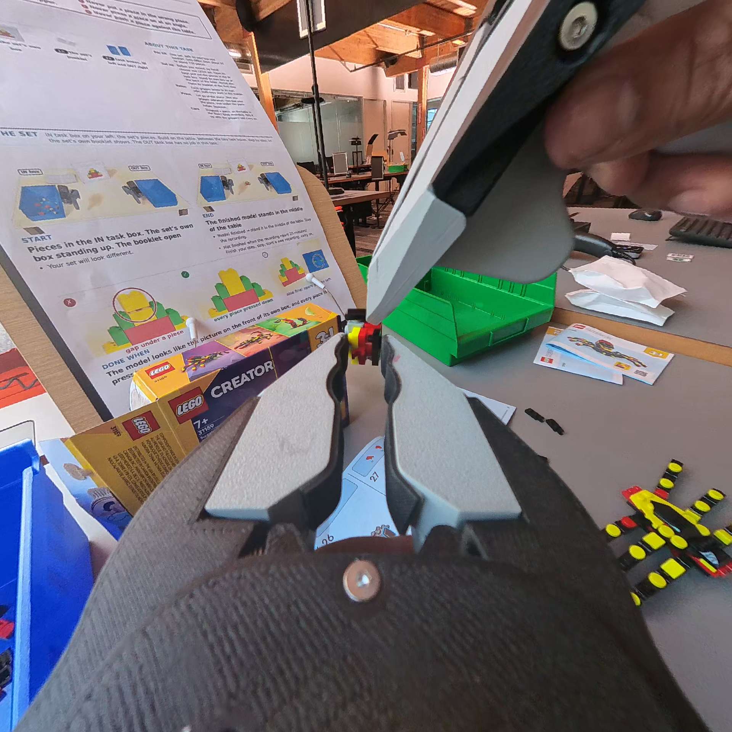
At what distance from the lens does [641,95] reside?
69mm

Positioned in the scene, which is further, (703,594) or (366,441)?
(366,441)

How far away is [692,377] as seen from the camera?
39.6 centimetres

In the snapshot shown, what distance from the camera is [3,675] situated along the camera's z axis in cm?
18.6

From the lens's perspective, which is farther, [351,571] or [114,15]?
[114,15]

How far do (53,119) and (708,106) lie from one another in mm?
399

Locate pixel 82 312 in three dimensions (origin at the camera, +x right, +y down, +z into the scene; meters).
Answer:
(-0.222, -0.042, 0.241)

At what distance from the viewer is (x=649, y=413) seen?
0.347m

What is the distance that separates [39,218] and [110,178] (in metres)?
0.064

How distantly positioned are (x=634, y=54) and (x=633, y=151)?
0.020 meters

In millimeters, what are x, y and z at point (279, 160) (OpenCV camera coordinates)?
(-104, -246, 367)

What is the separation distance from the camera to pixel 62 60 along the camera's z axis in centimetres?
26.5

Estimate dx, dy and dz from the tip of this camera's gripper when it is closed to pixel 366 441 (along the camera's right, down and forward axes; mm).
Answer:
(1, 98, 183)

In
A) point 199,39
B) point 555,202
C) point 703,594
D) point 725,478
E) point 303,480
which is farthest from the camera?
point 199,39

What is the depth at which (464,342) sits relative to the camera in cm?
40.9

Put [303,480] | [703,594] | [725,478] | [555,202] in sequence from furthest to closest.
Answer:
[725,478]
[703,594]
[555,202]
[303,480]

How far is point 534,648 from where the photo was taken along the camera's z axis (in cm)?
4.3

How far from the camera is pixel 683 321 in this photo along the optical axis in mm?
466

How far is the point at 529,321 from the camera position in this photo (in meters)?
0.467

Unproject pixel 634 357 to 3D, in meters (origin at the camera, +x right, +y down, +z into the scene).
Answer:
(0.382, -0.012, 0.437)

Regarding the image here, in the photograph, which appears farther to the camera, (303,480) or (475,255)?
(475,255)

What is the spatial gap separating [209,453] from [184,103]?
408 millimetres

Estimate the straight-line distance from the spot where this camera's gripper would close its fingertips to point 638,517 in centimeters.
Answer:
26.1

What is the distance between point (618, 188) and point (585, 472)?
27.5cm

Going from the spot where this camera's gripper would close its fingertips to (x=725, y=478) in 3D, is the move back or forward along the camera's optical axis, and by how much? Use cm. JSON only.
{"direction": "forward", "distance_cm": 12.3}

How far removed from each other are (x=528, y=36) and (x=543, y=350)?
1.569 feet

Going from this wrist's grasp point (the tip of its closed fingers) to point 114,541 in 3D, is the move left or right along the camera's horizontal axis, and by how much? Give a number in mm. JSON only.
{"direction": "left", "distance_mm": 210}
